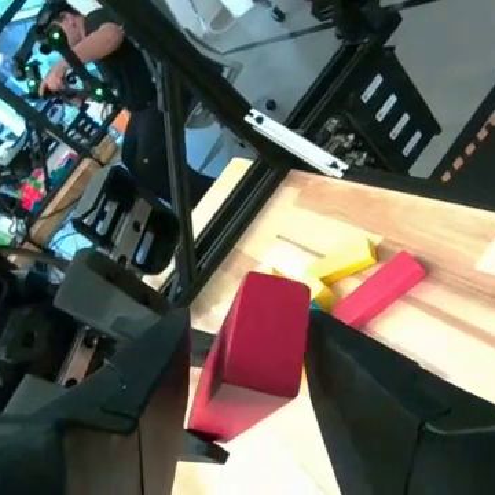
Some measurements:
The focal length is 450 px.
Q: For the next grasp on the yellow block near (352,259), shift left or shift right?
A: Right
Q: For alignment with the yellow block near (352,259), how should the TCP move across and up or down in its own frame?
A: 13.3cm right / 10.5cm down
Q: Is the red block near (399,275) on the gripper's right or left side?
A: Right
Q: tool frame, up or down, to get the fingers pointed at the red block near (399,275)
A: Down
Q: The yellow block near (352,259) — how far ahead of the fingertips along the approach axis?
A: 32.3cm
